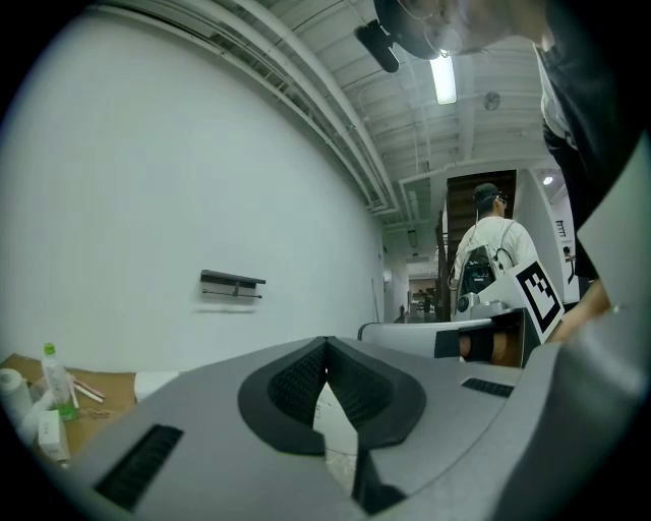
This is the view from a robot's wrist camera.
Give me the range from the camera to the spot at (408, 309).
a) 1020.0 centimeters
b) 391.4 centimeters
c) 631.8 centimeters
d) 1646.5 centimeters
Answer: b
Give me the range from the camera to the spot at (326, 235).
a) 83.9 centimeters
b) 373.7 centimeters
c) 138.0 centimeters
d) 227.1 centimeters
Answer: c
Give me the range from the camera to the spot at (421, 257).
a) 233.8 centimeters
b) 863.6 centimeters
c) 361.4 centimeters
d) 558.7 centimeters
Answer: c
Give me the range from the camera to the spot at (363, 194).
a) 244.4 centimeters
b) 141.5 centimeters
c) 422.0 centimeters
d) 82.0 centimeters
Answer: a
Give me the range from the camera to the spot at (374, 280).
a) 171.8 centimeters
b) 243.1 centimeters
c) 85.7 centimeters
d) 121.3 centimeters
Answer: b
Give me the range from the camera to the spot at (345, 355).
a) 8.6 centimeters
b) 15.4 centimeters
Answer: a
